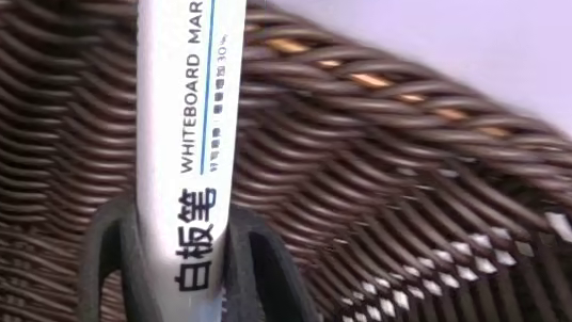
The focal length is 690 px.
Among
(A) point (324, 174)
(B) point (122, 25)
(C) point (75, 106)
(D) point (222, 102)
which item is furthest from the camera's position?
(A) point (324, 174)

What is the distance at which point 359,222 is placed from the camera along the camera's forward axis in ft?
0.68

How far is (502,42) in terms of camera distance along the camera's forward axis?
0.546 feet

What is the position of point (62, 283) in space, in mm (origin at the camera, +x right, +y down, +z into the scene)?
(-71, 39, 209)

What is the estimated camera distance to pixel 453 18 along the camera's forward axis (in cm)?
16.2

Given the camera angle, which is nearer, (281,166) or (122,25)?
(122,25)

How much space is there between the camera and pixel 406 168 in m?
0.18

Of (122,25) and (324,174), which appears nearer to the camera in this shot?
(122,25)

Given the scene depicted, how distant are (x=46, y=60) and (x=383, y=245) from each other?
111 millimetres

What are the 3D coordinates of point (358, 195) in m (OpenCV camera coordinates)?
(0.018, 0.010, 0.196)

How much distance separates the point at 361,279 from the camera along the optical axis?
222 mm

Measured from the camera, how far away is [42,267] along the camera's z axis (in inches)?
8.19

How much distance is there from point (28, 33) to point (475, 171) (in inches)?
4.41

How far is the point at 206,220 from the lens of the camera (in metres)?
0.12

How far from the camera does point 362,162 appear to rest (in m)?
0.18

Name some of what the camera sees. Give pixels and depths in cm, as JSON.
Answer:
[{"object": "white marker pen", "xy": [193, 91], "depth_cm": 10.7}]

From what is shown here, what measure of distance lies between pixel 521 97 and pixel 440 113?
0.02m

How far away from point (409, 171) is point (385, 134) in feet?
0.06
